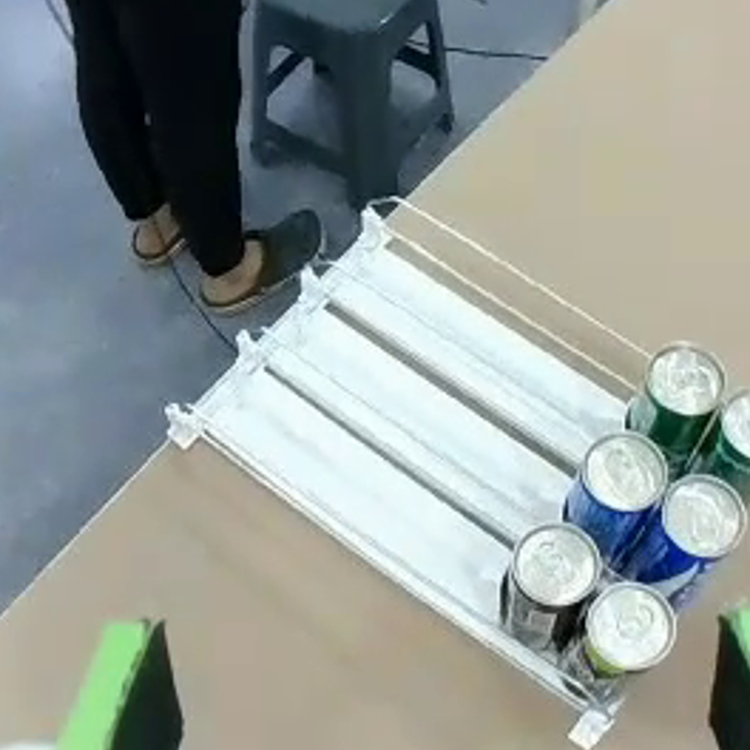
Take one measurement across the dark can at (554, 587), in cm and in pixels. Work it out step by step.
Actual size ≈ 4.8 cm
Opposite edges: (509, 565), (583, 602)
Size in the image = sqrt((583 - 509)^2 + (602 - 565)^2) = 83 px
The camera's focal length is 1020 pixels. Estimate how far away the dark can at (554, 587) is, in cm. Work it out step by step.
Depth = focal length * actual size / size in the image = 1020 * 4.8 / 83 = 59.0 cm
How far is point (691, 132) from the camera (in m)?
0.92
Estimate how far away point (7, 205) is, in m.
1.96
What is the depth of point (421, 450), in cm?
74.0
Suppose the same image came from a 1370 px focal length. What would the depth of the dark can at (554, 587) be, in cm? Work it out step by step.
Depth = focal length * actual size / size in the image = 1370 * 4.8 / 83 = 79.2 cm
